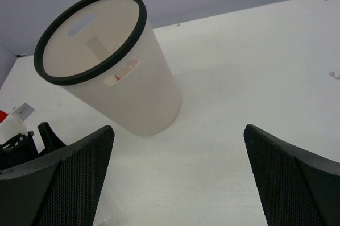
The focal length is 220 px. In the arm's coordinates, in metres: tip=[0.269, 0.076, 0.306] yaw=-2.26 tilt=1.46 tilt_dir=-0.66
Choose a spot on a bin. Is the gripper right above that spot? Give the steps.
Bin: pixel (131, 90)
Spot straight below the gripper: (233, 198)
Gap right in the picture ≈ -0.118 m
Gap up in the picture ≈ 0.135 m
Picture right, in the arm's axes = (cos(yaw), sin(yaw)) = (cos(-2.26), sin(-2.26)) = (-0.636, -0.772)
Picture up, in the arm's axes = (-sin(yaw), cos(yaw)) = (0.772, -0.636)
Move = gap right × picture right + gap up × picture up = -0.118 × (-0.636, -0.772) + 0.135 × (0.772, -0.636) = (0.179, 0.005) m
New position = tip + move = (0.269, 0.076) + (0.179, 0.005) = (0.448, 0.081) m
Distance to move = √(0.179² + 0.005²) = 0.179 m
Lined up (within 0.02 m)? 0.179 ≥ 0.02, so no
